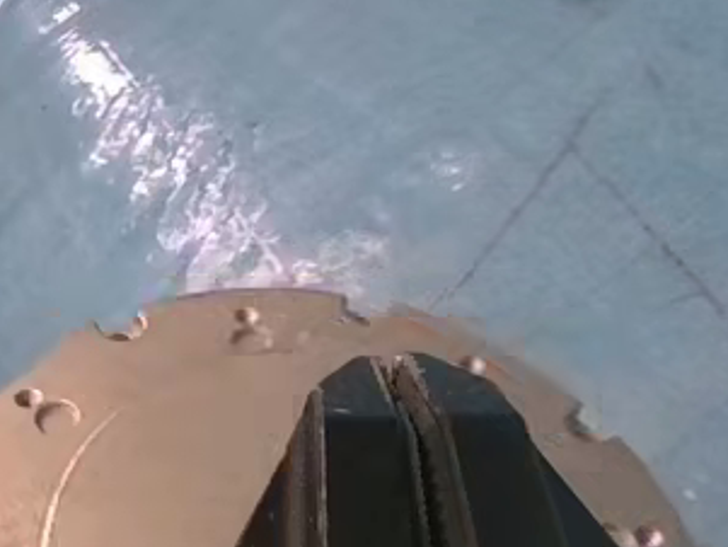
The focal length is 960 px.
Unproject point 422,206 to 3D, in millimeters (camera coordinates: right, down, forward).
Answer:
(14, -17, 245)

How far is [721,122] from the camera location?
219 millimetres

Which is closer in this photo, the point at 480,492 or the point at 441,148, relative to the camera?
the point at 480,492

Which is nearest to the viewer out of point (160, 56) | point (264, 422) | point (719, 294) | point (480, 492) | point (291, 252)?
point (480, 492)

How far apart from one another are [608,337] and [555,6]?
0.123 m

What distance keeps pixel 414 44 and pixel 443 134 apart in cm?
5.1

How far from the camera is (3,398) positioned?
124mm

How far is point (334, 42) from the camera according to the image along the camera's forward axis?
1.063 ft

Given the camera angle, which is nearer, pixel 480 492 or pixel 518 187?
pixel 480 492

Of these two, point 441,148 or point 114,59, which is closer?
point 441,148

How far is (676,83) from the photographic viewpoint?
9.19 inches

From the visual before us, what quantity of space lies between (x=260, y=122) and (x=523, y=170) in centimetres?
10.9

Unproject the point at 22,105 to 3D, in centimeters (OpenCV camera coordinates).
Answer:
(-15.3, -7.5, 41.8)

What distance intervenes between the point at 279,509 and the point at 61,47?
0.414 meters

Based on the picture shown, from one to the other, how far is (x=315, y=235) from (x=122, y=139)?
0.426 ft

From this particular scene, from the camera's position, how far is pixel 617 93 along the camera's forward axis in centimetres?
24.1

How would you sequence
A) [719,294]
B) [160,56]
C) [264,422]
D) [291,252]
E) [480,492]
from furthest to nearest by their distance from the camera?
[160,56] > [291,252] > [719,294] > [264,422] > [480,492]

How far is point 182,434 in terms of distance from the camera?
0.115 meters

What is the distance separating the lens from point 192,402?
119 mm

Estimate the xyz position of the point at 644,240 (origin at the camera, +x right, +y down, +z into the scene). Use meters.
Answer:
(0.058, -0.007, 0.206)

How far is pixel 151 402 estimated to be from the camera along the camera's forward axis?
0.393ft

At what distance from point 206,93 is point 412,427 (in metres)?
0.282

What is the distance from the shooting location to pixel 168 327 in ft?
0.439
